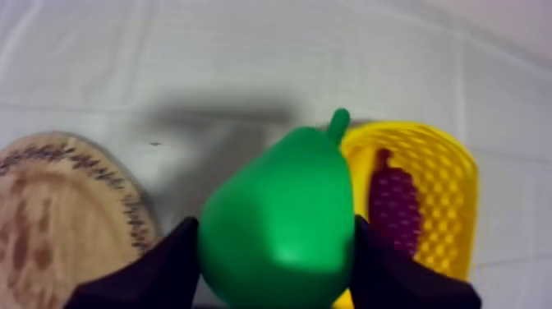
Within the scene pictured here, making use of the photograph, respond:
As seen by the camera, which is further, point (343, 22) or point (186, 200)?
point (343, 22)

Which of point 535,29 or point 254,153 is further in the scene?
point 535,29

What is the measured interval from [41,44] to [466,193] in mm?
544

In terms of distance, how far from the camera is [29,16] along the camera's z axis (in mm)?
308

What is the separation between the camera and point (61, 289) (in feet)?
0.942

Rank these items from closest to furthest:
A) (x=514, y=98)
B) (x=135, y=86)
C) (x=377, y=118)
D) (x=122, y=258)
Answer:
(x=122, y=258)
(x=135, y=86)
(x=377, y=118)
(x=514, y=98)

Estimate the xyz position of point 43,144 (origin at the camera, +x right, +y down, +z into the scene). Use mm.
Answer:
(-281, -13, 295)

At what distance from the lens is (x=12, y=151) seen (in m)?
0.285

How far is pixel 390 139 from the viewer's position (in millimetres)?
313

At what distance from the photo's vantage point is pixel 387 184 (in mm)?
326

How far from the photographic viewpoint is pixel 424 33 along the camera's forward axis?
0.409 meters

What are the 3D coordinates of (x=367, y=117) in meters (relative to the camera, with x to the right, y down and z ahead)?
(0.100, -0.046, 0.379)

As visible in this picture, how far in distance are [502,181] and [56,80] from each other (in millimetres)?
641

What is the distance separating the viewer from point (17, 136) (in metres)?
0.295

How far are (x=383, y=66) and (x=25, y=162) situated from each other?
0.464m

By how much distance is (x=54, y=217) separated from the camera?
0.296 metres

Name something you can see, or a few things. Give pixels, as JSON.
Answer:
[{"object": "pear", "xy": [280, 223]}]

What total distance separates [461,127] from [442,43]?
12.9cm
